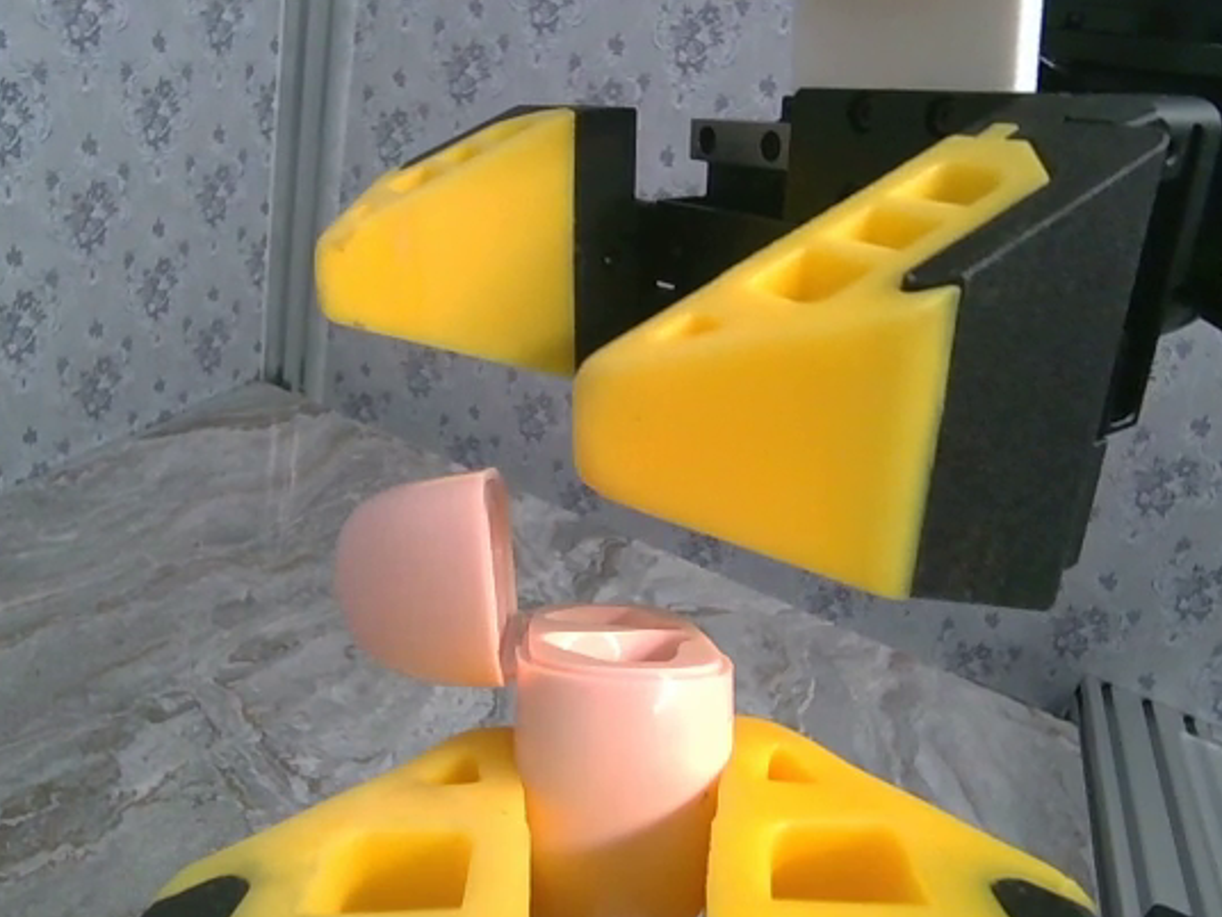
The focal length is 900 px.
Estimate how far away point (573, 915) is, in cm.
7.7
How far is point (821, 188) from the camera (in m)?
0.161
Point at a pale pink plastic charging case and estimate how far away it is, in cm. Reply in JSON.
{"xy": [623, 687], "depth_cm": 7.4}
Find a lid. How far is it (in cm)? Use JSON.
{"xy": [425, 550], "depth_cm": 8.4}
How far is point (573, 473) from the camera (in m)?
0.793
